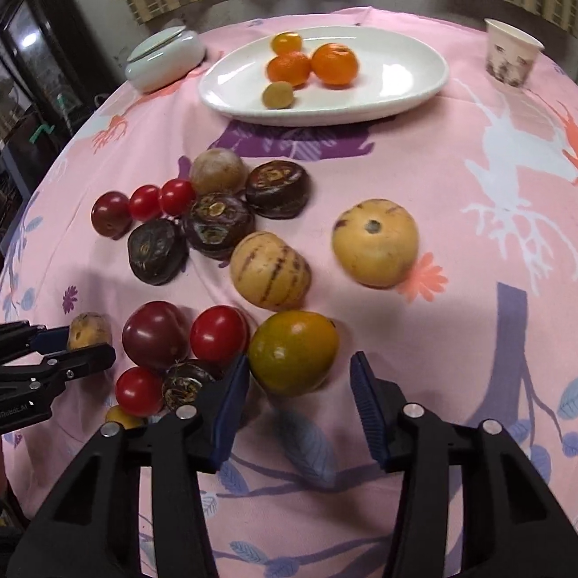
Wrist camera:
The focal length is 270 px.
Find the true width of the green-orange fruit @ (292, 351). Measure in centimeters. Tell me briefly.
The width of the green-orange fruit @ (292, 351) is 3.7cm.
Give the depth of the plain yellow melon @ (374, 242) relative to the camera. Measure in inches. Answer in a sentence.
The camera sees the plain yellow melon @ (374, 242) at a depth of 4.9in.
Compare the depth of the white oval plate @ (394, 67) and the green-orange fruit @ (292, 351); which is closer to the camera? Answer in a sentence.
Checking the white oval plate @ (394, 67) against the green-orange fruit @ (292, 351), the one with less depth is the green-orange fruit.
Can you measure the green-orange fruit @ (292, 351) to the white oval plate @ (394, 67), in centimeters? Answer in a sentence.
From the green-orange fruit @ (292, 351) to the white oval plate @ (394, 67) it is 30.8cm.
